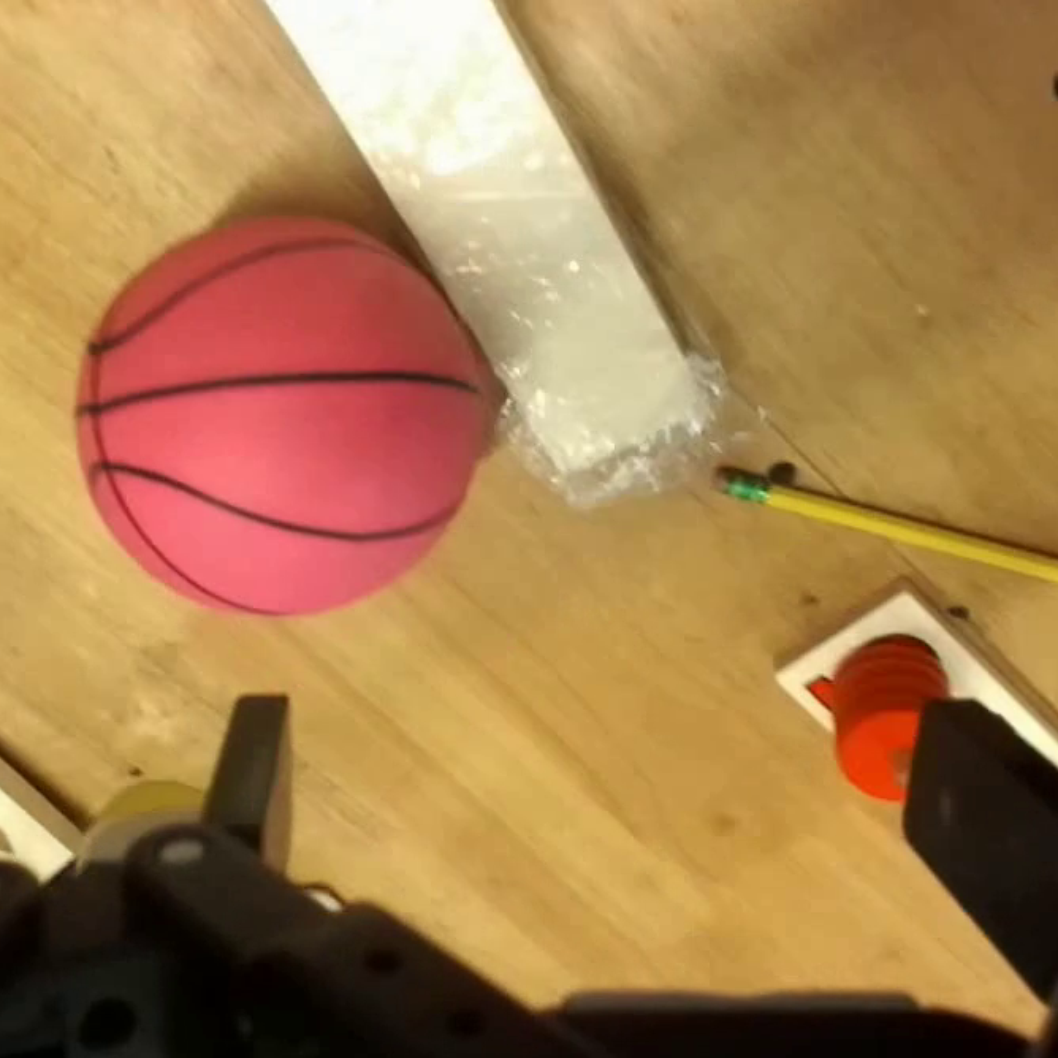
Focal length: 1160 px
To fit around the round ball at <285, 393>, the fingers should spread 11.0 cm.
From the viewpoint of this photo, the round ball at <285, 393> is 28.9 cm away.
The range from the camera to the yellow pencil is 37.9 cm.
